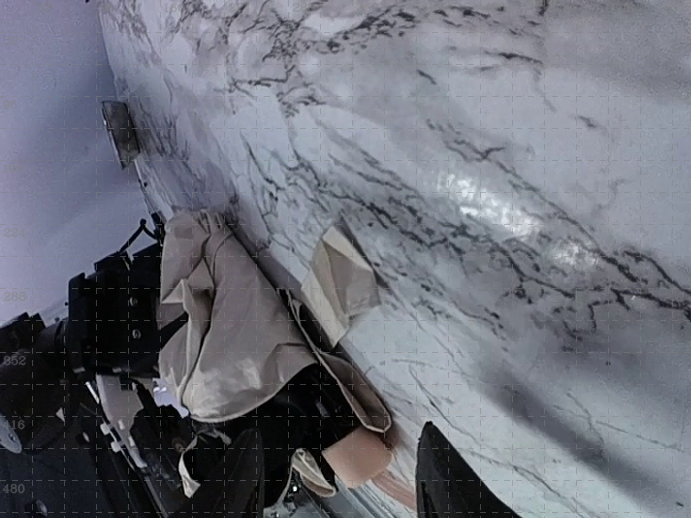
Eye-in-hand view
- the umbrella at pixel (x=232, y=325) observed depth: 17.4cm
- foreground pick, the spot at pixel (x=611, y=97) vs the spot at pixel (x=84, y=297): the spot at pixel (x=611, y=97)
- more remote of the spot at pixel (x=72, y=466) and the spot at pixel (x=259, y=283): the spot at pixel (x=72, y=466)
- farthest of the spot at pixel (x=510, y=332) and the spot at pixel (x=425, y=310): the spot at pixel (x=425, y=310)
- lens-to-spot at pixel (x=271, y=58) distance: 10.7cm
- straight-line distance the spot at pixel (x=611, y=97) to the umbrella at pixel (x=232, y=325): 17.1cm
